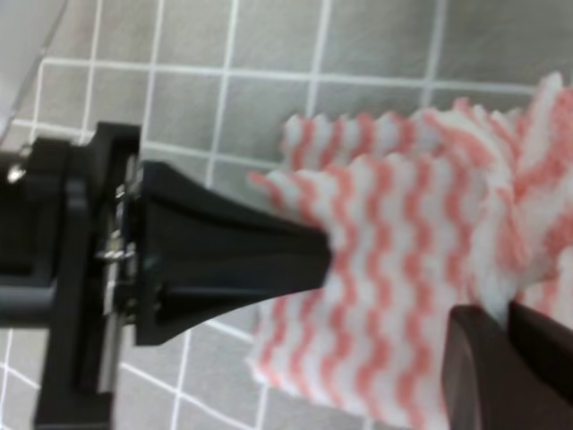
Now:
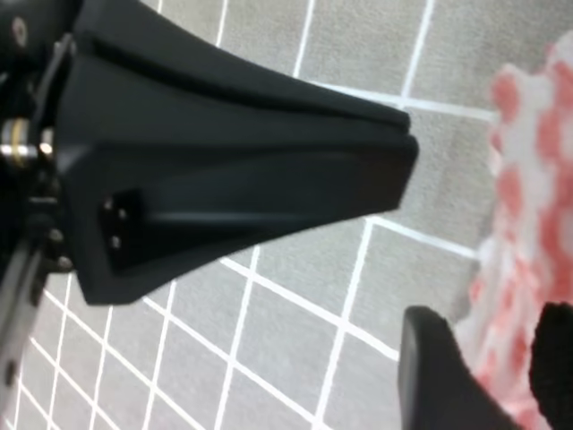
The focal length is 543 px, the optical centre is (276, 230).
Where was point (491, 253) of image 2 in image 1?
hidden
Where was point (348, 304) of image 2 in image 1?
hidden
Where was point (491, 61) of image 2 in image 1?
[262, 130]
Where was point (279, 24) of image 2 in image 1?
[132, 103]
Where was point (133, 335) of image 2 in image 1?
[29, 357]
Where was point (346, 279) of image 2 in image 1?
hidden
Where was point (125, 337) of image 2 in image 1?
[22, 360]
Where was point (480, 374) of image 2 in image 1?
[272, 334]
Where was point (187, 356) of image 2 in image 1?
hidden
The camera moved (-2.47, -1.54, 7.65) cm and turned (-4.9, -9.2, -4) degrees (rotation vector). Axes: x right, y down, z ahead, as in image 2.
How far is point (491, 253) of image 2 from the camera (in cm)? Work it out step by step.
Same point in image 1: hidden, so can't triangulate
Depth by eye ~ 15.3 cm
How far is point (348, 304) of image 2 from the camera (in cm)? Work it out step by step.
Same point in image 1: hidden, so can't triangulate
Depth by eye ~ 18.9 cm
